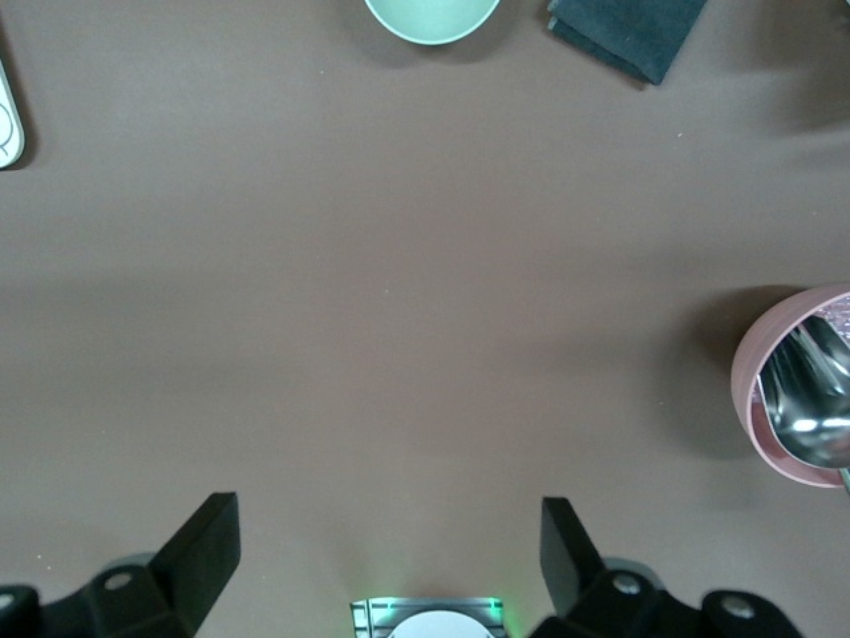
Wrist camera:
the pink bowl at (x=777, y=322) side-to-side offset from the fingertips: right 0.332 m
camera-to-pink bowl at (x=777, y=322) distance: 0.464 m
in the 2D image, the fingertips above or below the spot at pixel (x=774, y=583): above
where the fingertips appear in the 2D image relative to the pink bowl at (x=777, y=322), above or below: below
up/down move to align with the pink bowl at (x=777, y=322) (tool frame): up 0.024 m
